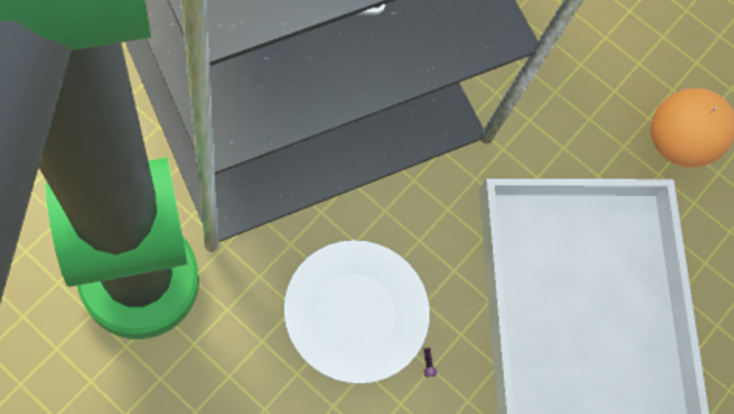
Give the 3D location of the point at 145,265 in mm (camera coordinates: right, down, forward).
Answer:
(-175, 46, 719)

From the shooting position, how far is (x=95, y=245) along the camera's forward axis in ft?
2.23

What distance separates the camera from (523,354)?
938mm

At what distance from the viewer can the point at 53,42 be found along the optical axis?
0.36 m

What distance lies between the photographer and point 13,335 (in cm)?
87.6

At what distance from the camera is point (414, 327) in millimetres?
922

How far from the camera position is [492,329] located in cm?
94.0

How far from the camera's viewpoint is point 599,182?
982 millimetres

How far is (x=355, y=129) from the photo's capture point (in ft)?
3.26

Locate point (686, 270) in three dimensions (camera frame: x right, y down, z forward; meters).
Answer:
(0.321, 0.064, 0.962)

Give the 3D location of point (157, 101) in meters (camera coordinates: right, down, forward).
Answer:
(-0.222, -0.112, 0.974)

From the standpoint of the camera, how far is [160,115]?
96.9 cm

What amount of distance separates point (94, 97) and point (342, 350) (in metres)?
0.52
